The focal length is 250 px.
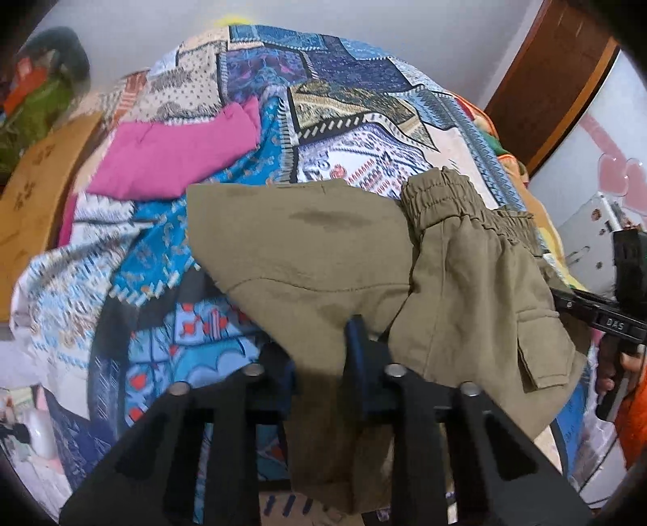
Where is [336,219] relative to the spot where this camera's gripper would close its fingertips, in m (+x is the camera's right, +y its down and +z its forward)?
(0.007, -0.059, 0.012)

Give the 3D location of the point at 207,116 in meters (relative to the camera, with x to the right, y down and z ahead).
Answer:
(-0.209, -0.256, 0.351)

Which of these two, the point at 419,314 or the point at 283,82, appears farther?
the point at 283,82

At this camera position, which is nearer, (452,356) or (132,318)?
(452,356)

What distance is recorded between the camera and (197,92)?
0.346 metres

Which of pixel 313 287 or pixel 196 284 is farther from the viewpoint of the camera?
pixel 196 284

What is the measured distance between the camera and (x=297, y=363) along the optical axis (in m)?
0.095

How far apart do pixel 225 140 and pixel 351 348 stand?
28.4 centimetres

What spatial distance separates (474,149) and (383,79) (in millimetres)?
261

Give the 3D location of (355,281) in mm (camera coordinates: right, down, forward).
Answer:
(15, 11, 128)

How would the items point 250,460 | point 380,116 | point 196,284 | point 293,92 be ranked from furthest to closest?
point 293,92 > point 380,116 > point 196,284 > point 250,460

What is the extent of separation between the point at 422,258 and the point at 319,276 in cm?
6.4

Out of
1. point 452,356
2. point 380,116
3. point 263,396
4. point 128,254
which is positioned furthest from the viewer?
point 380,116

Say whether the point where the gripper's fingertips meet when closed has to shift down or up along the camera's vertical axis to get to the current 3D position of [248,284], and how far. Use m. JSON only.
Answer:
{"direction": "up", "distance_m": 0.023}

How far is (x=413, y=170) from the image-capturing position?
0.781 ft

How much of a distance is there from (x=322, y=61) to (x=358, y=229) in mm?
556

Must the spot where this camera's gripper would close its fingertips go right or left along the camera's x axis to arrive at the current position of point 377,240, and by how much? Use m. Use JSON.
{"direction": "right", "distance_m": 0.031}

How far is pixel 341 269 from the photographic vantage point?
0.424 feet

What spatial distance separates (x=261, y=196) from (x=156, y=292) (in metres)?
0.139

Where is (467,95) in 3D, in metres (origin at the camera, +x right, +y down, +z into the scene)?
(1.285, -1.488, 1.596)

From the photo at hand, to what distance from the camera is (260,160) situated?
0.245 m

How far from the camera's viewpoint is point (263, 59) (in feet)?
1.288

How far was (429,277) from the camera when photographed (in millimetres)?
134

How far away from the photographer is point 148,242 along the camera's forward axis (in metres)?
0.203

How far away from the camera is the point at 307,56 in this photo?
45.2 centimetres

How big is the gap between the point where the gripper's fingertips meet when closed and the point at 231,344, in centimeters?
5.6

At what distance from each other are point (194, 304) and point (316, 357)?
0.099 m
